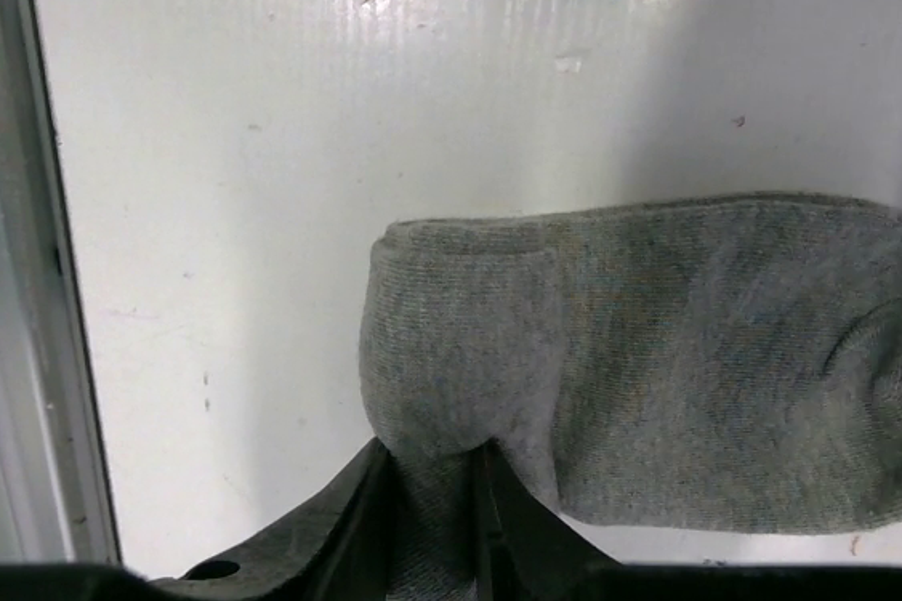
Based on this wrist cam shot, is the tightly grey sock left of where the TCP is now? Yes or no?
Answer:
No.
